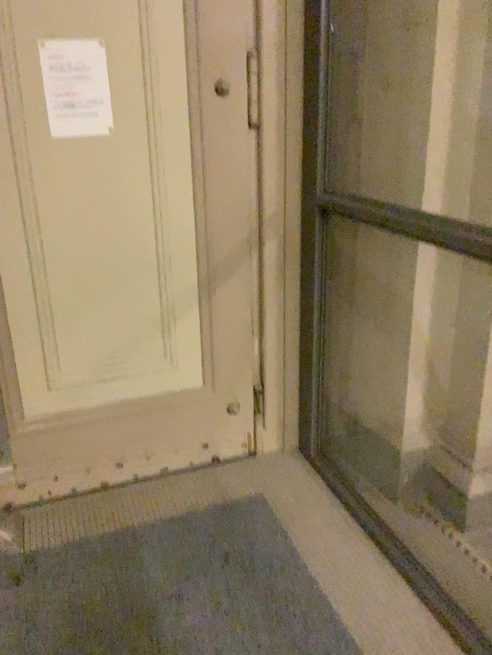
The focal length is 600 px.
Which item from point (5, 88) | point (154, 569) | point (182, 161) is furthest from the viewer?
point (182, 161)

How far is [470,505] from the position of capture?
7.22ft

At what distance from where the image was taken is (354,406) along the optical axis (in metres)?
2.53

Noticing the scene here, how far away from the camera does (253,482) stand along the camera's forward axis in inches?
98.1

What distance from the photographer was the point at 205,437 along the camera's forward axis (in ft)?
8.38

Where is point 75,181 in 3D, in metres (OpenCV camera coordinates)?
(-0.59, -0.51, 2.06)

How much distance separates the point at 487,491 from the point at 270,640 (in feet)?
3.10

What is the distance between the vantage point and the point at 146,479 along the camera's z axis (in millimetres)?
2505

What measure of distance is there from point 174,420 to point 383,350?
2.94ft

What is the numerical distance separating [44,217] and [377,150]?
47.3 inches

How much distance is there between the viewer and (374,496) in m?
2.39

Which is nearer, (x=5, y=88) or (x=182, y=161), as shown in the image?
(x=5, y=88)

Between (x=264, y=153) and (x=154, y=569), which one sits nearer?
(x=154, y=569)

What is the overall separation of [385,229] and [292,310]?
2.48 feet

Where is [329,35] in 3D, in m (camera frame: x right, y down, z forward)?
(0.31, -1.08, 2.18)

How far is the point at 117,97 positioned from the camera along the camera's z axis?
6.61 feet

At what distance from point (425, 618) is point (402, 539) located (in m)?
0.40

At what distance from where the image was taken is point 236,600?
1.89 m

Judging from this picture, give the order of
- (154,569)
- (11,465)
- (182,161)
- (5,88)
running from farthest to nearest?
(11,465), (182,161), (154,569), (5,88)

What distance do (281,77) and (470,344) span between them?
3.87ft

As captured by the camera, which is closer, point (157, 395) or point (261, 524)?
point (261, 524)

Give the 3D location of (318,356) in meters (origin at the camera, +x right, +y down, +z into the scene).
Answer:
(0.32, 0.12, 2.62)

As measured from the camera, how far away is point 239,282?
7.86 ft
